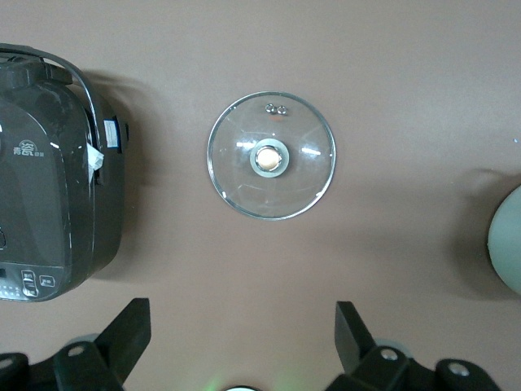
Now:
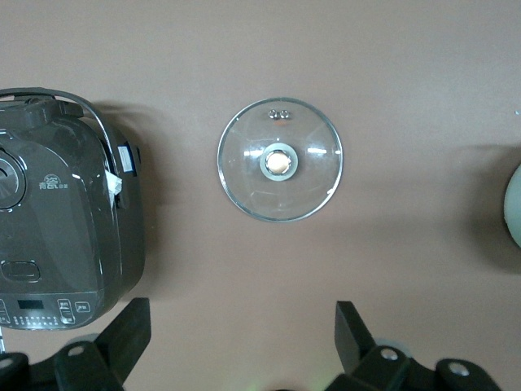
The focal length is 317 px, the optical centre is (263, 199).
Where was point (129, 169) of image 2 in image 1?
[114, 144]
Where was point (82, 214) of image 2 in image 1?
[56, 186]
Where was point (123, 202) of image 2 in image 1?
[102, 178]
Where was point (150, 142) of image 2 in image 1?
[140, 119]
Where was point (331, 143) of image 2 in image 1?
[326, 146]
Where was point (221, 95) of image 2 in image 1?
[220, 81]
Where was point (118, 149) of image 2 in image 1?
[104, 123]
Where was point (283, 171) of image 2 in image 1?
[273, 168]
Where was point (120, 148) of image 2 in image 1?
[106, 122]
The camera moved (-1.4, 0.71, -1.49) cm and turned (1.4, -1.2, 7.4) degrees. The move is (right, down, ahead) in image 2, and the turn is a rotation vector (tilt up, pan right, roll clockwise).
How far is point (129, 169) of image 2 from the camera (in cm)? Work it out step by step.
Same point in image 1: (114, 144)
Lens distortion: small
Without the rotation = (114, 144) rotated by (-1.4, 1.2, -7.4) degrees = (117, 171)
Shift in x = 117 - 129 = -12 px
Pixels from centre = 117 - 263 = -146 px
Depth = (focal length * move right - pixels from centre * move ahead) / shift = (317 * (-1.4) - (-146) * (-1.49)) / (-12) = (-443.8 - 217.54) / (-12) = -661.34 / (-12) = 55.1 cm
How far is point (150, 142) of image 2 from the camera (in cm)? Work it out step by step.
Same point in image 1: (140, 119)
Lens distortion: small
Without the rotation = (140, 119) rotated by (-1.4, 1.2, -7.4) degrees = (140, 144)
Shift in x = 140 - 150 = -10 px
Pixels from centre = 140 - 263 = -123 px
Depth = (focal length * move right - pixels from centre * move ahead) / shift = (317 * (-1.4) - (-123) * (-1.49)) / (-10) = (-443.8 - 183.27) / (-10) = -627.07 / (-10) = 62.7 cm
